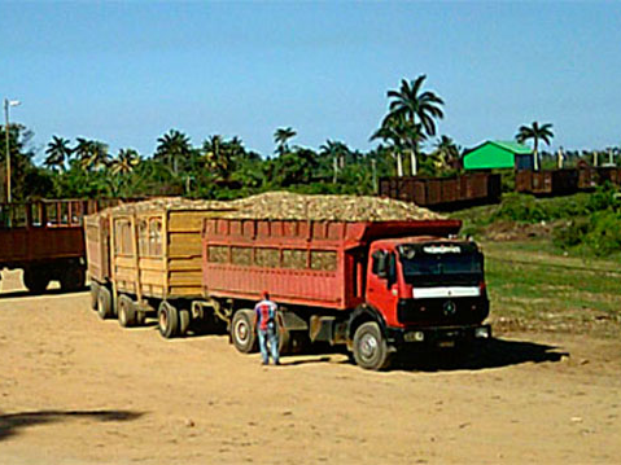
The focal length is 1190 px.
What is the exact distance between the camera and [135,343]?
84.5ft

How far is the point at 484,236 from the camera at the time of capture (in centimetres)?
5844

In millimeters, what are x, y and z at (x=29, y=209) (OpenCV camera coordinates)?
(-9170, -761, 38304)

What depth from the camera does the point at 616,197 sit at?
57070 mm

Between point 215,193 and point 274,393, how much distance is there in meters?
57.0

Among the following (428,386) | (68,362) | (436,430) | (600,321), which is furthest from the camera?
(600,321)

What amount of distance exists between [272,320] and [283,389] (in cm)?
294

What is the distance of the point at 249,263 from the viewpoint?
77.6 feet

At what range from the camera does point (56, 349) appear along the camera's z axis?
978 inches

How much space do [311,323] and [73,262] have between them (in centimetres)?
1892

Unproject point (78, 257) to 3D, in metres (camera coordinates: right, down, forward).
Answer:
(-7.70, 0.82, 39.05)

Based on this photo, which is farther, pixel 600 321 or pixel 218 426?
pixel 600 321

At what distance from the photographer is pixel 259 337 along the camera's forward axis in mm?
22105

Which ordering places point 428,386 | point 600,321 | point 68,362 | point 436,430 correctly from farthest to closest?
point 600,321 > point 68,362 > point 428,386 > point 436,430

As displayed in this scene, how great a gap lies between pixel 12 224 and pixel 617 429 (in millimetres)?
26566

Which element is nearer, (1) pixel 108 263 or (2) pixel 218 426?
(2) pixel 218 426

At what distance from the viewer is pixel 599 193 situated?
201 feet

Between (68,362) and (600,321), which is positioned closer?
(68,362)

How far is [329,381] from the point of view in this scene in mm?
19938

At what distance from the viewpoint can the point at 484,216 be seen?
63.9 metres

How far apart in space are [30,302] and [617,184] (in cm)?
4313

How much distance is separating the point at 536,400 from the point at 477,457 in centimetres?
480

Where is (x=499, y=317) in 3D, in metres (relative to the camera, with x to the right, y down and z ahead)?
(4.51, 2.04, 28.48)
